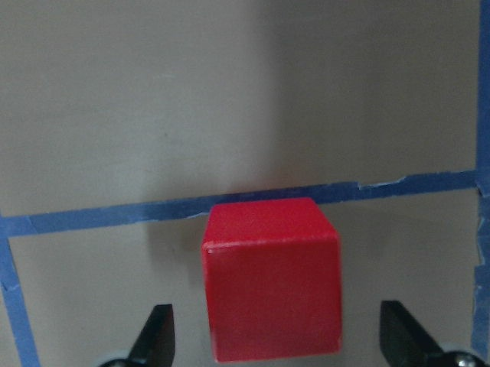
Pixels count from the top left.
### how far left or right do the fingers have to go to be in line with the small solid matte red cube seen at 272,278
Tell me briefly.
Just about 0.3 cm left.

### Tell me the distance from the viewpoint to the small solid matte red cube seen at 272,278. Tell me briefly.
Around 12.5 cm.

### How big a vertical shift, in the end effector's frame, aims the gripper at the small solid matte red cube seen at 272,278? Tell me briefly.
That's 2.8 cm up, gripper frame.

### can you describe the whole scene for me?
a plain red block stands on a smooth grey-beige surface, seen from above at an angle. strips of blue tape run across the surface behind the block and down along both sides. the dark tips of a gripper poke in at the bottom, one on each side of the block.

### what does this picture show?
a red block sits on a plain greyish surface marked with blue tape, with dark gripper fingers at the bottom edge.

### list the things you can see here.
a red block, blue tape, a greyish surface and two dark gripper fingers.

